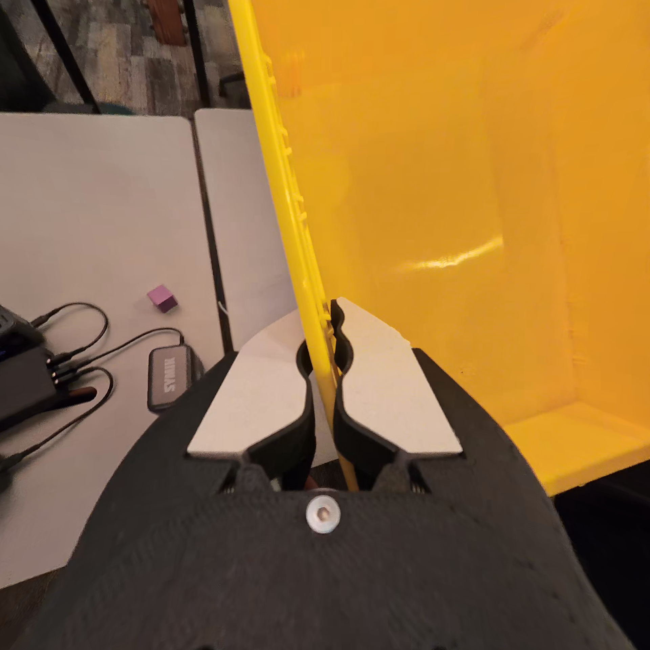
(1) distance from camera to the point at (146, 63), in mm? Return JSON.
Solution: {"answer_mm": 1842}
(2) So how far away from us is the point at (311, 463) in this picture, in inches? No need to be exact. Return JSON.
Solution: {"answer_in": 13}
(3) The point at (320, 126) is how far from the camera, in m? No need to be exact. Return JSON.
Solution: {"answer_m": 0.17}
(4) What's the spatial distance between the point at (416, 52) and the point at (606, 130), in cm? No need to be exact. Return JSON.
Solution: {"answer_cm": 12}
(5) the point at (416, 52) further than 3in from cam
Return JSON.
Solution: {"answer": true}
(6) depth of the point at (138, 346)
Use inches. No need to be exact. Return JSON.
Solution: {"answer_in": 15}
